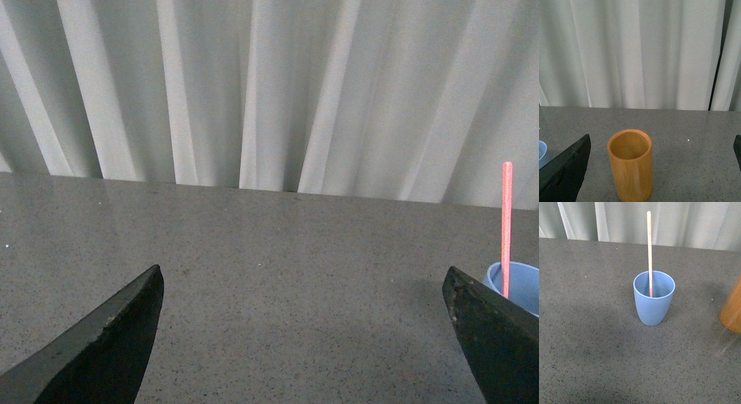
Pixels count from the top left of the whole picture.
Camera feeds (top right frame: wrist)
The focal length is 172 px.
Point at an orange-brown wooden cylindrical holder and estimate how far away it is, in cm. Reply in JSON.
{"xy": [630, 165], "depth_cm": 28.1}
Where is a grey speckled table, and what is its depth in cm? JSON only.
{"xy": [696, 146], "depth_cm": 47.8}
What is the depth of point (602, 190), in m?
0.37
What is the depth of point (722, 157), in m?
0.44
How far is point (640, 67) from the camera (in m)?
0.57
